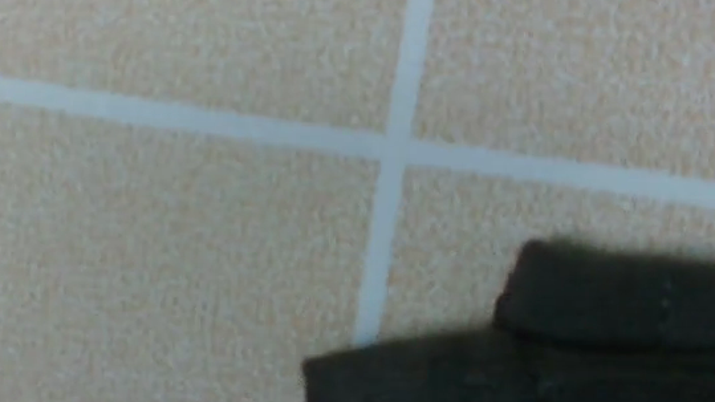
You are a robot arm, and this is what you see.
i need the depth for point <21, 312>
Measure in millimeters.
I'd estimate 132 mm.
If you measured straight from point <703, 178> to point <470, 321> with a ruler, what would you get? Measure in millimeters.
Estimated: 27 mm.
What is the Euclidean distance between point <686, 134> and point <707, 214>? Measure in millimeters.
Somewhere around 8 mm.
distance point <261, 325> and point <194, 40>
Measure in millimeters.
Around 32 mm, point to point.
